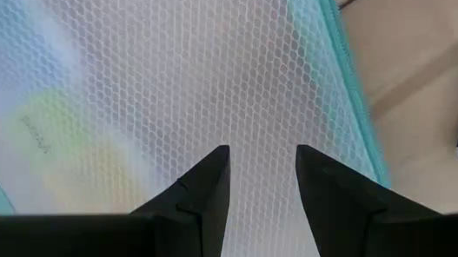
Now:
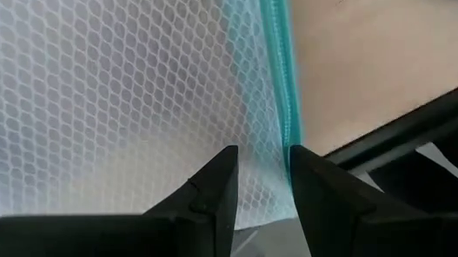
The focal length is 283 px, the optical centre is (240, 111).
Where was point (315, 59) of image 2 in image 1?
hidden
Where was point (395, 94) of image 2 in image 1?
hidden
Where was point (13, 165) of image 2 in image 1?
hidden
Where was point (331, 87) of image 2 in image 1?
hidden
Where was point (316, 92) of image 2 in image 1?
hidden
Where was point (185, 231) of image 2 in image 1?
on the gripper
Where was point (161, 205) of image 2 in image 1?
on the gripper
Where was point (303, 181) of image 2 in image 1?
on the gripper
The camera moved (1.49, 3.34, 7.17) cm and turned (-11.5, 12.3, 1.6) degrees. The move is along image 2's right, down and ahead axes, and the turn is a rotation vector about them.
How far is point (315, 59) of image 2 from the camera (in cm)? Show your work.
Same point in image 1: hidden, so can't triangulate
Depth ≈ 9.8 cm
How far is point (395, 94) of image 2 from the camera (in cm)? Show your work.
Same point in image 1: hidden, so can't triangulate
Depth ≈ 10.8 cm
